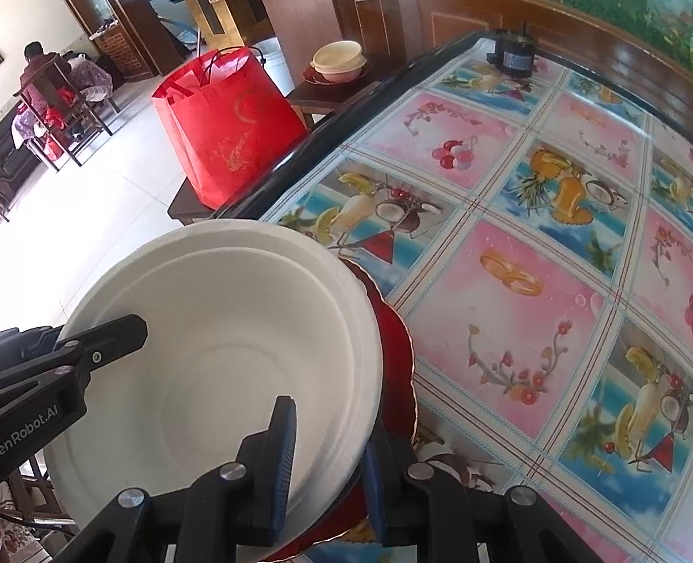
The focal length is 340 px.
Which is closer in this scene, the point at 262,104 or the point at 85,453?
the point at 85,453

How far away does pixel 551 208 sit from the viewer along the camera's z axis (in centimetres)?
25.7

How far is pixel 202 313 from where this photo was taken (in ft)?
0.540

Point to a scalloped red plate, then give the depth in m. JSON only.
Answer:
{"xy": [396, 342], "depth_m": 0.177}

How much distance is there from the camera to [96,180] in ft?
6.006

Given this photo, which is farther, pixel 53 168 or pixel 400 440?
pixel 53 168

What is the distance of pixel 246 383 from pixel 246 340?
2.2 cm

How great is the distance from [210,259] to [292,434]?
0.095 meters

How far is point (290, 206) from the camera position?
300 mm

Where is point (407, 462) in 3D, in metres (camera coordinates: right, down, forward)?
(0.017, 0.048, 0.081)

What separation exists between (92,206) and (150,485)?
7.287 ft

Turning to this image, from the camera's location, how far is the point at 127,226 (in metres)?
1.471

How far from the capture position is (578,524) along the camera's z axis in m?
0.140

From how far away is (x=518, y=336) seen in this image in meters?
0.212

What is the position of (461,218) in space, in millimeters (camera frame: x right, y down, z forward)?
(93, -52, 264)

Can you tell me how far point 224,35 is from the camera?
154.8 centimetres

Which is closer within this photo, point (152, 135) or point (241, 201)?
point (241, 201)

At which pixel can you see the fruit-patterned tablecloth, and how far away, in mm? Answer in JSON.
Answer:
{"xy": [521, 287], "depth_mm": 228}

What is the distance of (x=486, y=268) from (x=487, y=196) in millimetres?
74
